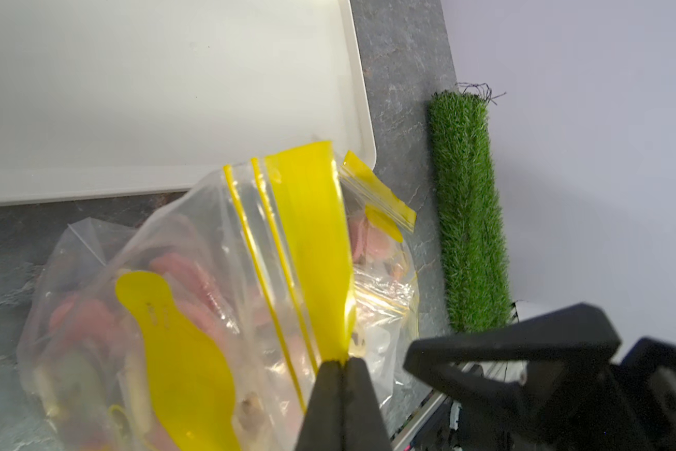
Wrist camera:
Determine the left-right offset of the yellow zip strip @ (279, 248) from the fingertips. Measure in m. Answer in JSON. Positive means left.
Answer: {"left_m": 0.014}
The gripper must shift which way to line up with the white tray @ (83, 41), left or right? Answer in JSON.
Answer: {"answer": "left"}
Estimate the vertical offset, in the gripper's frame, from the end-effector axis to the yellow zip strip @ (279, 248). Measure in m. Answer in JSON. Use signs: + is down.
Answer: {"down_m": -0.033}
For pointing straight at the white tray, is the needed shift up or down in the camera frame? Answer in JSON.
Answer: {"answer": "up"}
